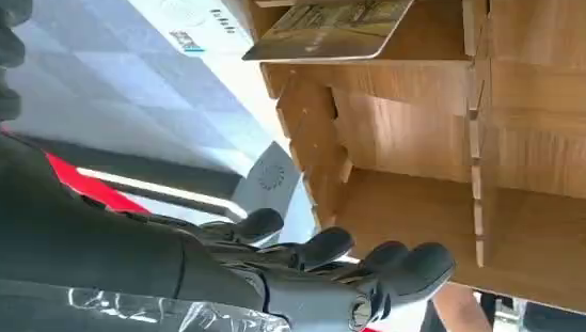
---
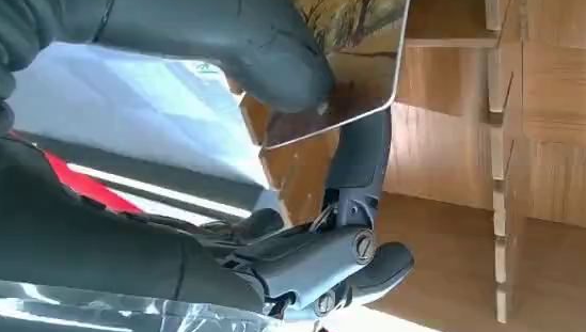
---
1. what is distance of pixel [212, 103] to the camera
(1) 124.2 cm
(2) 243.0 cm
2
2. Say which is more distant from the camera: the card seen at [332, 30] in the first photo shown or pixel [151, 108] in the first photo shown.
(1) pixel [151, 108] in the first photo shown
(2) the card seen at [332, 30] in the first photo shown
1
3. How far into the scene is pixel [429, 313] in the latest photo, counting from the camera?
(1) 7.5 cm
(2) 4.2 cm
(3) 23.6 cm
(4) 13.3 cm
3
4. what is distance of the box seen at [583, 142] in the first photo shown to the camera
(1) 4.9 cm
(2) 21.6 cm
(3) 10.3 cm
2
